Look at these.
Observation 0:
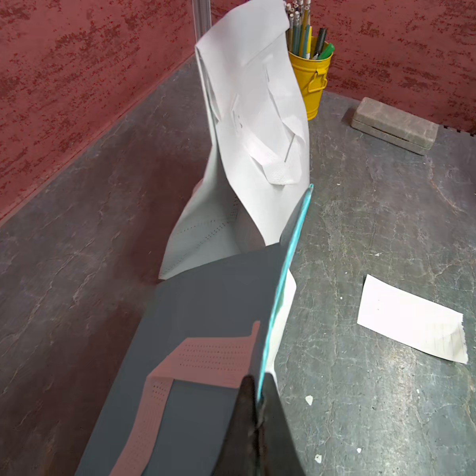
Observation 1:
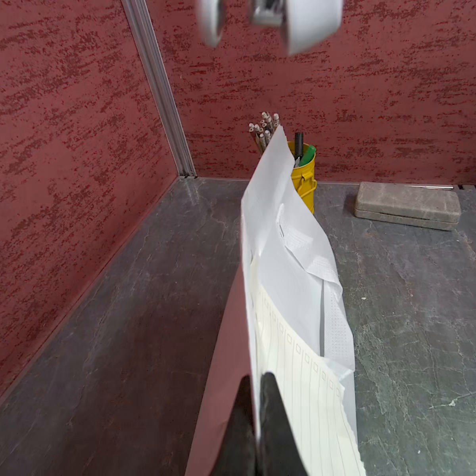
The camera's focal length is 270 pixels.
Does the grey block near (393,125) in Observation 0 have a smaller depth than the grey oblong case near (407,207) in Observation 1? Nope.
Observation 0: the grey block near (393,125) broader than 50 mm Yep.
